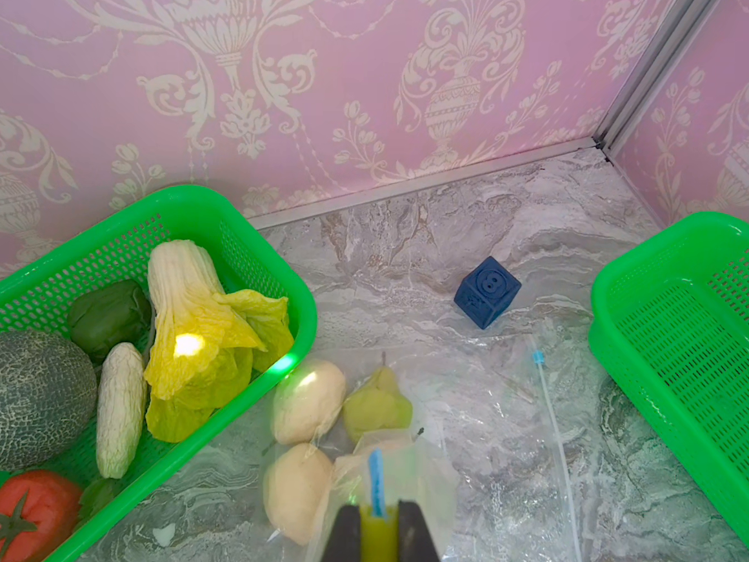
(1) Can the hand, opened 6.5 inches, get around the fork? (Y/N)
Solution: Not in frame.
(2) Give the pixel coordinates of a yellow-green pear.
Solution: (377, 410)
